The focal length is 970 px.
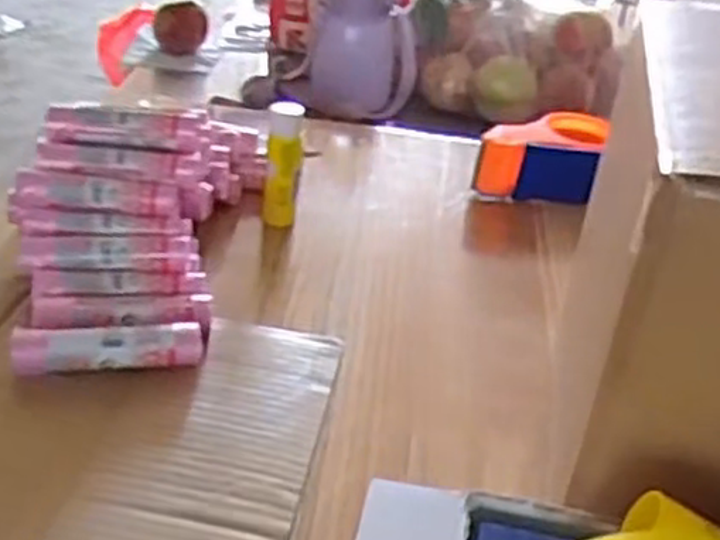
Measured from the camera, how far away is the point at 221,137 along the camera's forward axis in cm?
85.8

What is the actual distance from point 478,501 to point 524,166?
52.1 cm

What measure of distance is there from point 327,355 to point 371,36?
2.088 feet

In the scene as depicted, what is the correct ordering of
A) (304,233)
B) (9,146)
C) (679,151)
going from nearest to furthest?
(679,151)
(304,233)
(9,146)

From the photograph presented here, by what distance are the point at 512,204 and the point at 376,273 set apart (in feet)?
0.552

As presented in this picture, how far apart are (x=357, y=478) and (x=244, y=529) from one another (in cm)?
8.8

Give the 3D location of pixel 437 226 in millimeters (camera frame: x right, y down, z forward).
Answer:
(72, -40, 893)

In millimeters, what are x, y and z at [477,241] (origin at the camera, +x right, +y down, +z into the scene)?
(107, -26, 884)

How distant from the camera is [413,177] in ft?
3.411

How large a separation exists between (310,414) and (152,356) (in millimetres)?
111

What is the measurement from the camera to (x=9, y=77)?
8.302 ft

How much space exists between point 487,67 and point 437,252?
438mm

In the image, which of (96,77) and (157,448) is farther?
(96,77)

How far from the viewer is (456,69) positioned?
124.7cm

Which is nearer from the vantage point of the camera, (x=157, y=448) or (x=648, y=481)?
(x=648, y=481)

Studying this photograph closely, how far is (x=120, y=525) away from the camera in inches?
20.67

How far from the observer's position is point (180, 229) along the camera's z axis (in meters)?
0.711

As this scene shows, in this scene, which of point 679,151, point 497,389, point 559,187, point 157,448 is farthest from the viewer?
point 559,187

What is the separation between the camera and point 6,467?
0.559 meters

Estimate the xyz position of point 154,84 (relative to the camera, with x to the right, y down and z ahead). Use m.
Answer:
(-0.281, -0.255, 1.321)

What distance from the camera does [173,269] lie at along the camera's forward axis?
69.9cm

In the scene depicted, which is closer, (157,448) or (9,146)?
(157,448)

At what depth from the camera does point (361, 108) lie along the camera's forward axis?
1.250 meters
